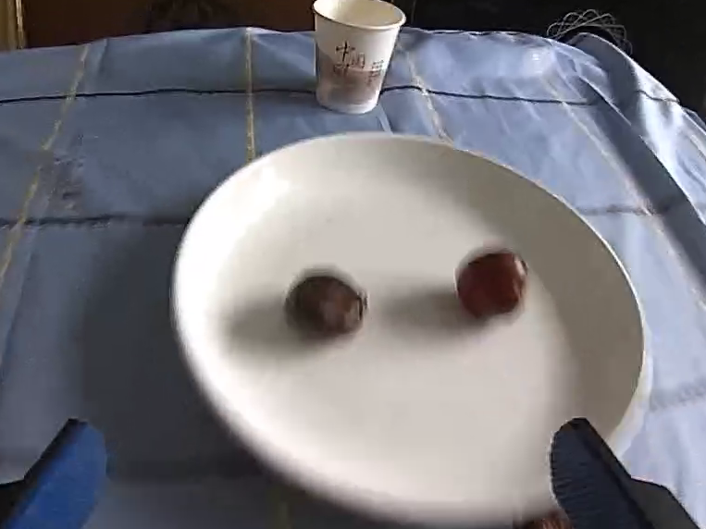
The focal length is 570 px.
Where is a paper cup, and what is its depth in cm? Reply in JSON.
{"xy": [358, 47], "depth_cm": 40.9}
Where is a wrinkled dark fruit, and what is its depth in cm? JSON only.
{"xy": [327, 306], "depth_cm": 27.5}
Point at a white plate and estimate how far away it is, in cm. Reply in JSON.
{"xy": [429, 414], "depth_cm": 26.7}
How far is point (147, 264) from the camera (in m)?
0.320
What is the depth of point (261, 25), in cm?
119.9
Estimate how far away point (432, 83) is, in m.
0.504
